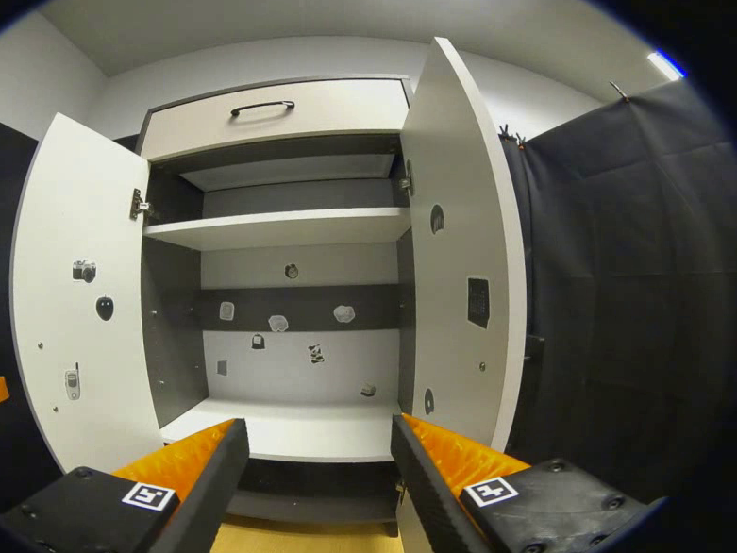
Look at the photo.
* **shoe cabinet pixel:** (287,297)
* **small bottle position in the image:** Small bottle not visible
